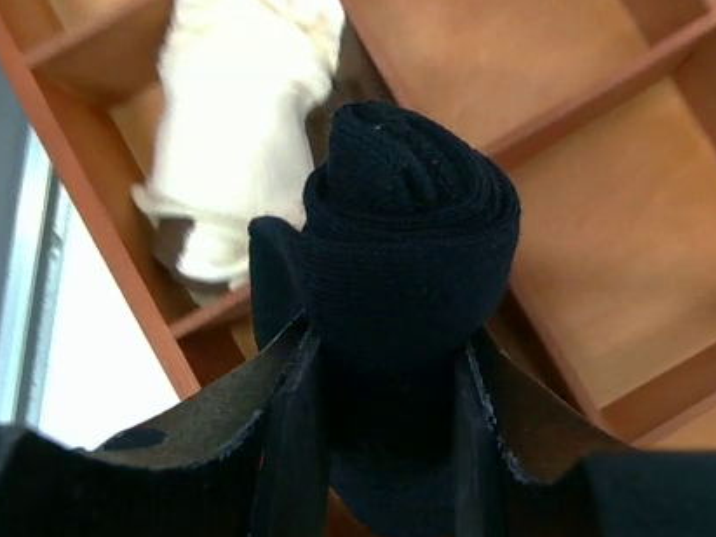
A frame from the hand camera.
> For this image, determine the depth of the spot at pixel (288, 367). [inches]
Depth: 4 inches.
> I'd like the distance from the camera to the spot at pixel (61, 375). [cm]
Looks like 24 centimeters.
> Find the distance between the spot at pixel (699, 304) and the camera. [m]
0.21 meters or so.
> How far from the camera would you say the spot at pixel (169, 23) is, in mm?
Estimated at 200 millimeters.
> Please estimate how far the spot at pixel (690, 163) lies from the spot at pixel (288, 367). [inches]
They're about 6 inches apart.
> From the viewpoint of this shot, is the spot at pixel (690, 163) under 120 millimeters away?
Nope
